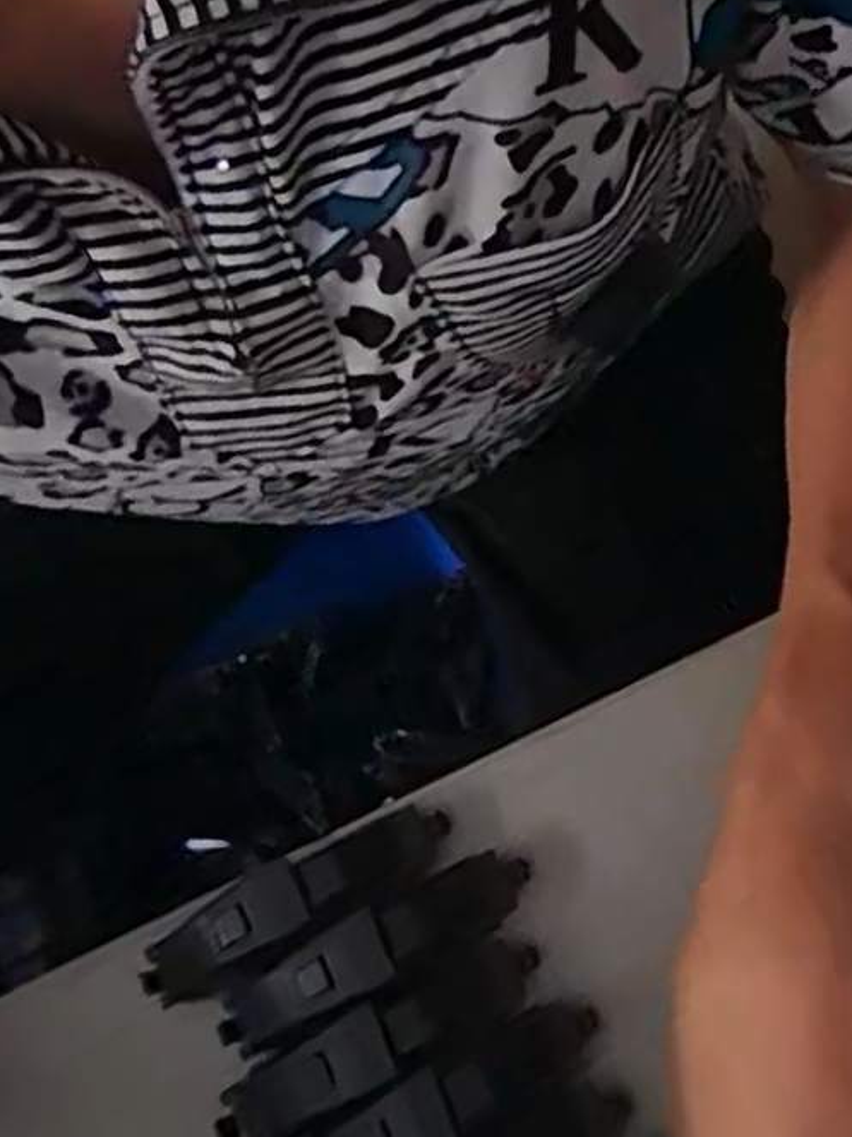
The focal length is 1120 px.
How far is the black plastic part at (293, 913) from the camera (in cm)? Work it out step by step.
Endpoints: (143, 985), (441, 811)
True span ≈ 8.9 cm
Span in the image = √((441 - 143)² + (985 - 811)²) = 345 px
Distance from the camera = focal length × true span / span in the image = 1120 × 8.9 / 345 = 28.9 cm
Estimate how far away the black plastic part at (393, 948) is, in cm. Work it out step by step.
Endpoints: (225, 1028), (529, 868)
True span ≈ 8.6 cm
Span in the image = √((529 - 225)² + (1028 - 868)²) = 344 px
Distance from the camera = focal length × true span / span in the image = 1120 × 8.6 / 344 = 28.0 cm
